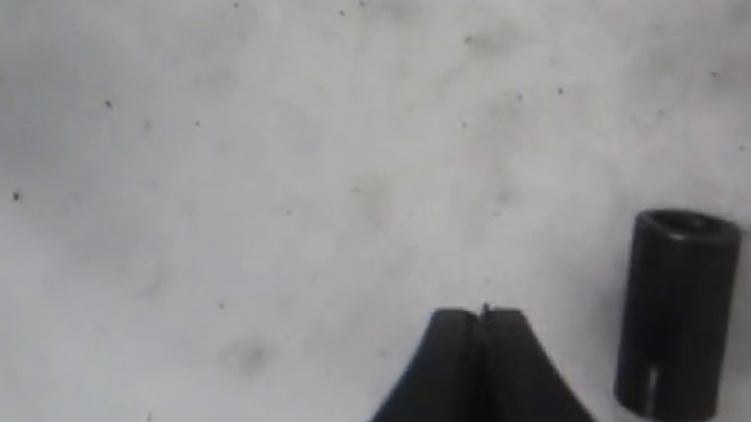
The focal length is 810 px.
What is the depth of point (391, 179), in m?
0.162
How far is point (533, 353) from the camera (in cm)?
10.1
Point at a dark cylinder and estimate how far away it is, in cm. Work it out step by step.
Position in the image: (684, 252)
Edges: (624, 310), (727, 322)
Span in pixels = sqrt((727 - 624)^2 + (322 - 310)^2) = 104 px
True span ≈ 1.7 cm
Distance = focal length * true span / span in pixels = 810 * 1.7 / 104 = 13.2 cm
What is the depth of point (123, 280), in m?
0.183
